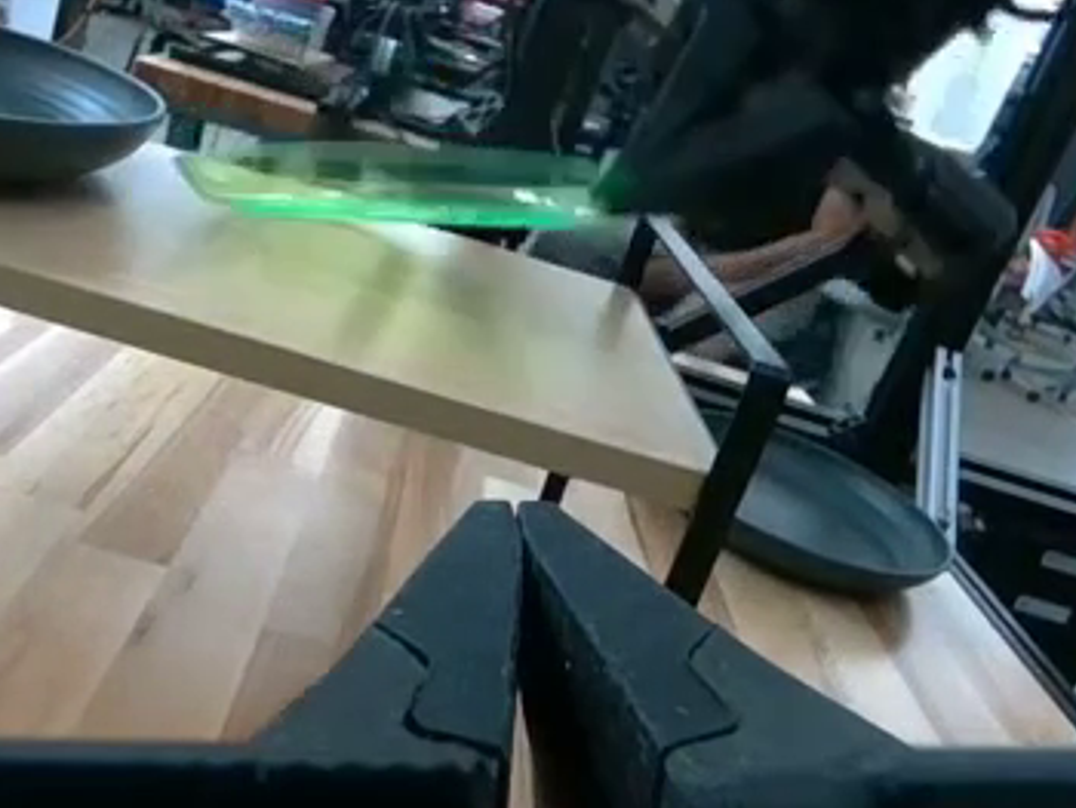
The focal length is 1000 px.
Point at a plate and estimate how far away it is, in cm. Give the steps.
Location: (395, 179)
Edge pixels: (182, 174), (593, 193)
Span in the image = sqrt((593 - 182)^2 + (193 - 174)^2) = 411 px
True span ≈ 14.5 cm
Depth = focal length * true span / span in the image = 1000 * 14.5 / 411 = 35.3 cm
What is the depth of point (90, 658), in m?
0.350
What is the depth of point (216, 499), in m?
0.471
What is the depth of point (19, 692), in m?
0.326
